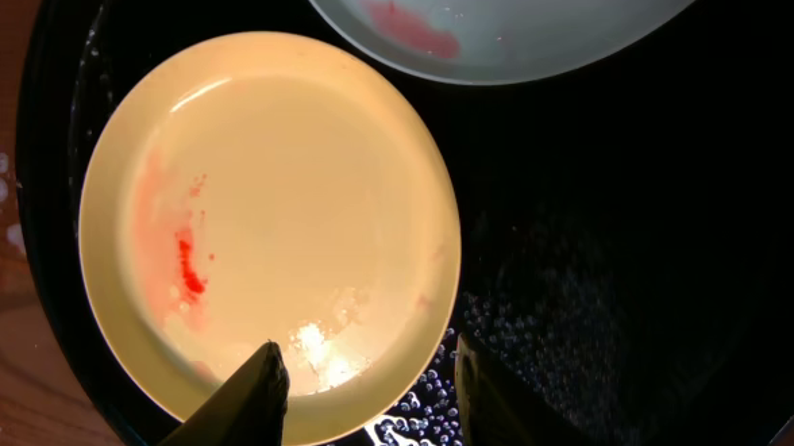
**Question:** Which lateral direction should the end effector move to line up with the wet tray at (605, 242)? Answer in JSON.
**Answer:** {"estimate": "right"}

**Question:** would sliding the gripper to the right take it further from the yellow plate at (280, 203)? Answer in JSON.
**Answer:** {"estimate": true}

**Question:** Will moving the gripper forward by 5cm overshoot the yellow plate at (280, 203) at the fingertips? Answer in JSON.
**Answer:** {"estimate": false}

